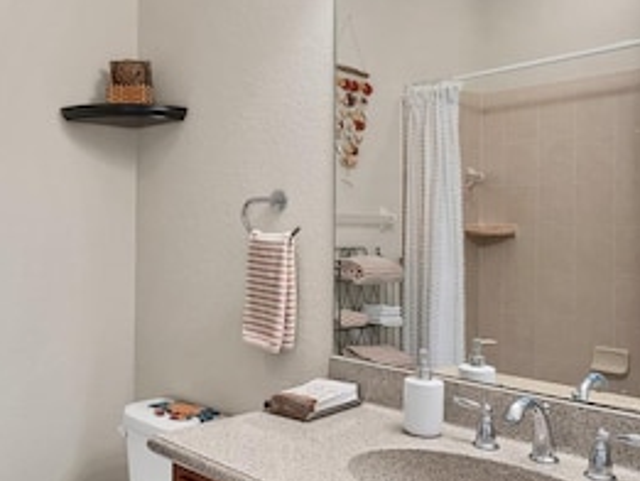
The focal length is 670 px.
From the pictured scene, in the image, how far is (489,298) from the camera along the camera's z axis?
1.46 metres

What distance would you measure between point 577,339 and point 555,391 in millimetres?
107

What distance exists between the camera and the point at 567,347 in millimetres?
1361

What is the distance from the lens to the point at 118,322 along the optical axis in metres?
2.22

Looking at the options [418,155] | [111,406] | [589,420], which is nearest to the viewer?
[589,420]

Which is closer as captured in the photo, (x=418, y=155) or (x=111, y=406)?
(x=418, y=155)

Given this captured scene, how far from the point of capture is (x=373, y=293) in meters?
1.65

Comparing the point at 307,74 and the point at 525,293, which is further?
the point at 307,74

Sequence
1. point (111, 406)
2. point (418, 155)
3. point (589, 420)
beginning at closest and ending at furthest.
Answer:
point (589, 420) < point (418, 155) < point (111, 406)

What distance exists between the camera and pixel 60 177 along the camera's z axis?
203 cm

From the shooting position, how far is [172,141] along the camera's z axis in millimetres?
2108

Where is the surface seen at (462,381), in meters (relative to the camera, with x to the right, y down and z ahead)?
(0.28, 0.29, 1.46)

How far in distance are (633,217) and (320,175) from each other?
716 millimetres

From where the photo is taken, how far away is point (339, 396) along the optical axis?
5.03ft

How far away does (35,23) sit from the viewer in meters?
1.96

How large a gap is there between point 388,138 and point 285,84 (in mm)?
352

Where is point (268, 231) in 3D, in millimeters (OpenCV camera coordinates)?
(-152, -24, 1839)

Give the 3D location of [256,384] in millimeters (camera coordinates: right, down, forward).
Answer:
(-189, 400, 1862)

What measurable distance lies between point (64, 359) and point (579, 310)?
4.94 feet

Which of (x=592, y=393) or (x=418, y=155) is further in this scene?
(x=418, y=155)

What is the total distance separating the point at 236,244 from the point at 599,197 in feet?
3.14

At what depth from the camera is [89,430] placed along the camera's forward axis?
2127 mm

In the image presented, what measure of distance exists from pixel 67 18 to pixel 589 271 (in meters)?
1.66
